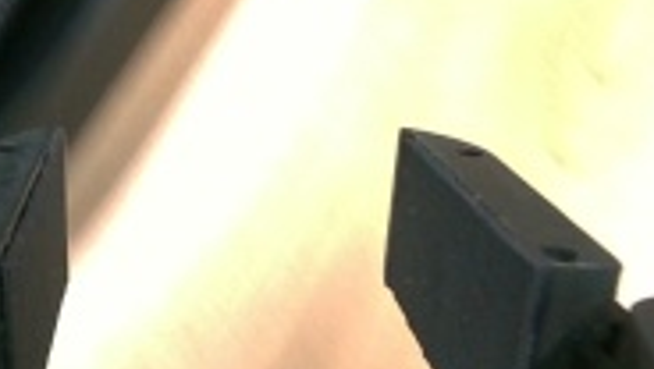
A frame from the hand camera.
**Question:** Please tell me the depth of pixel x=55, y=108 as seen from the camera. (in m) Just the number.
**Answer:** 0.169

**Question:** Report the depth value at pixel x=172, y=30. (in m) Just the number.
**Answer:** 0.181

**Question:** Please compute the straight-line distance between pixel x=414, y=94 and pixel x=147, y=157. (in m) Just the number.
**Answer:** 0.060

**Question:** What's the depth to pixel x=634, y=285? (in m) Just the number.
**Answer:** 0.162

